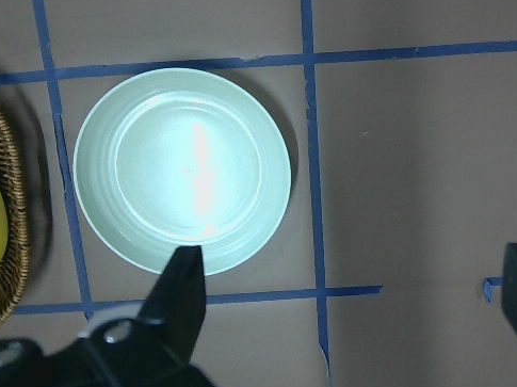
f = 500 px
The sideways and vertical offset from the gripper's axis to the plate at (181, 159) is 146 mm left and 47 mm down.
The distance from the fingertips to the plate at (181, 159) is 341 mm.
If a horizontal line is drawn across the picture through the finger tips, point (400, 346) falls below it.
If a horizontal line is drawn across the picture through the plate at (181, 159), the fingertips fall below it.
